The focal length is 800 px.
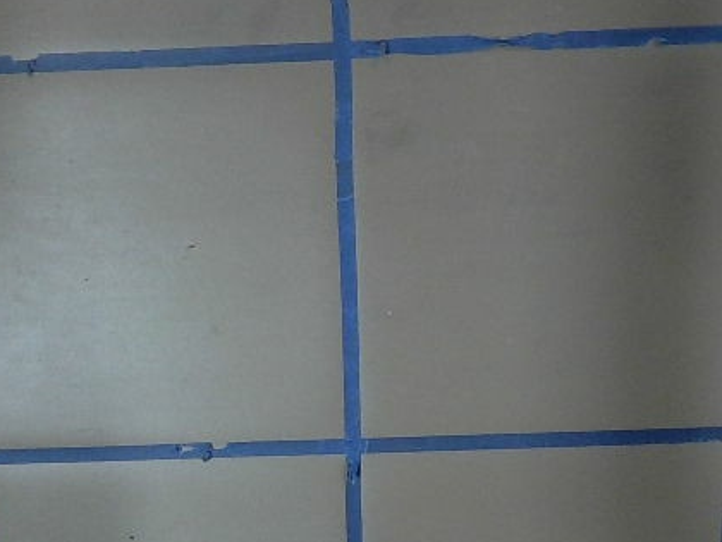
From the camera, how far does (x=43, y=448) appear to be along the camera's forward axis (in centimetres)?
49.6

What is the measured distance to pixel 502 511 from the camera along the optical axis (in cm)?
51.0

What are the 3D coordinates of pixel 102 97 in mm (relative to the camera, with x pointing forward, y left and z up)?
(461, 149, 100)

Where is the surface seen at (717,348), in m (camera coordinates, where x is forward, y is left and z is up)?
(0.492, -0.218, -0.047)

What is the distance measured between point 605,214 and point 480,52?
0.394 ft

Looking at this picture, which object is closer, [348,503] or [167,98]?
[167,98]

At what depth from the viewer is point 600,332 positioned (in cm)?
49.0

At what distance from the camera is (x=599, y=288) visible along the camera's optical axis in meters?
0.485

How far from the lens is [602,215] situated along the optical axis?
477 millimetres

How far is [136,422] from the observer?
0.495 meters

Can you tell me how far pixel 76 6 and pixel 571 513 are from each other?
1.407ft

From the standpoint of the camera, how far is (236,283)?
48.1cm

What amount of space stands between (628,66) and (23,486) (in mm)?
448

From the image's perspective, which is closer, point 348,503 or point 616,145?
point 616,145

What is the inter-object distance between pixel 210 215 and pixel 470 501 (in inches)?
9.56

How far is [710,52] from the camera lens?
46.1 cm

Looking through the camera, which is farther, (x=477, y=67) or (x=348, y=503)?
(x=348, y=503)

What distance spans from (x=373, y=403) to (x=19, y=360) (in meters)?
0.220

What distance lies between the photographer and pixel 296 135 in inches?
18.35

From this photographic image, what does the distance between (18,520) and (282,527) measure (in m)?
0.171

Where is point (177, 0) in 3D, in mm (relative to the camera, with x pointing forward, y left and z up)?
(452, 103, 152)
